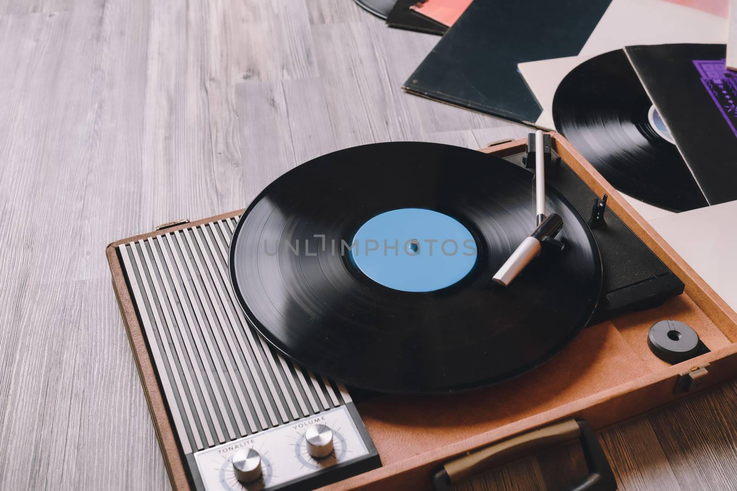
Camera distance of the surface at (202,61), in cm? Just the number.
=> 121.8
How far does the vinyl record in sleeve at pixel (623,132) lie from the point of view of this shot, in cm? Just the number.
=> 104.0
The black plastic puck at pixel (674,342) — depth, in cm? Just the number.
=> 75.7
